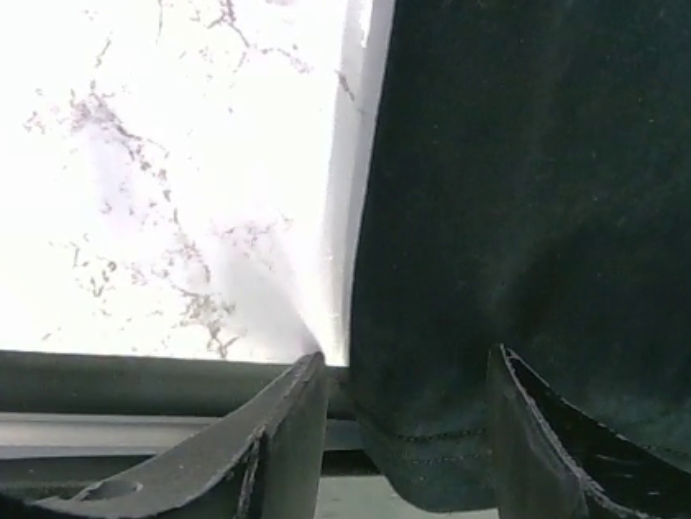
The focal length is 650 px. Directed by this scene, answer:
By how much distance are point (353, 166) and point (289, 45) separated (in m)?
0.03

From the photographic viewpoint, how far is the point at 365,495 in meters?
0.18

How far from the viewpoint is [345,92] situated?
0.12 m

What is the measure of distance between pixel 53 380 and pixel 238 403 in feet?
0.13

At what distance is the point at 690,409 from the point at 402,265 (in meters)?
0.11

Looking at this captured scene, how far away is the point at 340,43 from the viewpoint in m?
0.11

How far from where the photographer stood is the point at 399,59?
113 mm

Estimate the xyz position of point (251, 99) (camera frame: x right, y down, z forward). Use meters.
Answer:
(-0.016, -0.027, 0.114)

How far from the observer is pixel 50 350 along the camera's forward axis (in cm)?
13.2

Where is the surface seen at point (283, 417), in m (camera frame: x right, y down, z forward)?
(-0.010, 0.025, 0.104)

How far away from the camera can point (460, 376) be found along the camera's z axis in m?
0.15

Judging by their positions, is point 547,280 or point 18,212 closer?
point 18,212

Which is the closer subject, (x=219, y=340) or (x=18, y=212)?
(x=18, y=212)

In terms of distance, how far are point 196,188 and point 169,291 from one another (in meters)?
0.02

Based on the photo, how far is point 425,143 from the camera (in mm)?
121

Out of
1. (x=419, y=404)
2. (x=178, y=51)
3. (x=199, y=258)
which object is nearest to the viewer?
(x=178, y=51)

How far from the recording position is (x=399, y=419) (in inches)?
6.12
